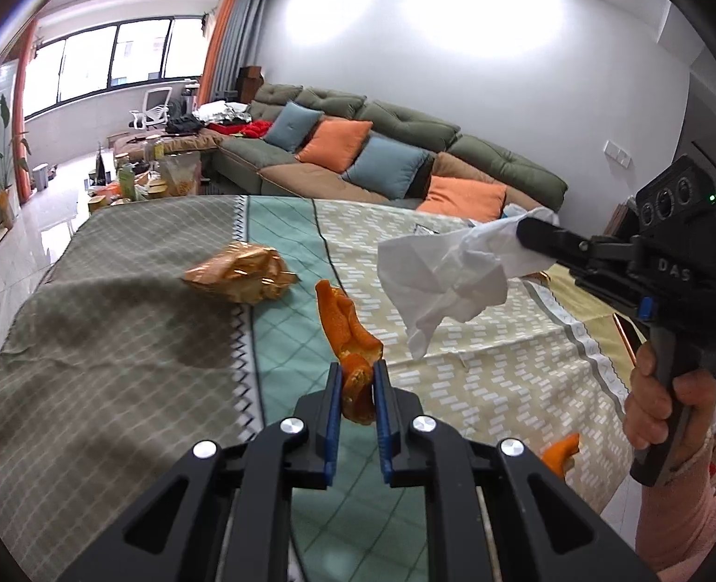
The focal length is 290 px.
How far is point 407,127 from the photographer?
1.510 meters

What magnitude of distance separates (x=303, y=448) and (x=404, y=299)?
0.308 feet

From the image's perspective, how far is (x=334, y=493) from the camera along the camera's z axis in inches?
4.73

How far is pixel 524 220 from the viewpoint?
137 mm

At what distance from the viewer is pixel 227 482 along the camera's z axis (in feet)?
0.198

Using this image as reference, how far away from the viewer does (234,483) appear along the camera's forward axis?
0.061m

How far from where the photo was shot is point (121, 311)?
0.506 feet

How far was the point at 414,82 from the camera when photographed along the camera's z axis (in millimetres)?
1573

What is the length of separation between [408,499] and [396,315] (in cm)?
15.1

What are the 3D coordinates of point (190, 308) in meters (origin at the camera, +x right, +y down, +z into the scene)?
(-0.121, 0.012, 0.182)

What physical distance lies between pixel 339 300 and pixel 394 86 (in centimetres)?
215.6

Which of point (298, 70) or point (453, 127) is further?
point (298, 70)

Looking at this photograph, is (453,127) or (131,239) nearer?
(131,239)

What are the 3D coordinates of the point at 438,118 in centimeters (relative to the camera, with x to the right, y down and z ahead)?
(52.2, -112.8, 156.6)

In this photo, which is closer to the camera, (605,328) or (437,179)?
(605,328)

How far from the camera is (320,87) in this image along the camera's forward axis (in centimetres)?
209.4

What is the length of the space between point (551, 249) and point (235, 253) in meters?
0.210
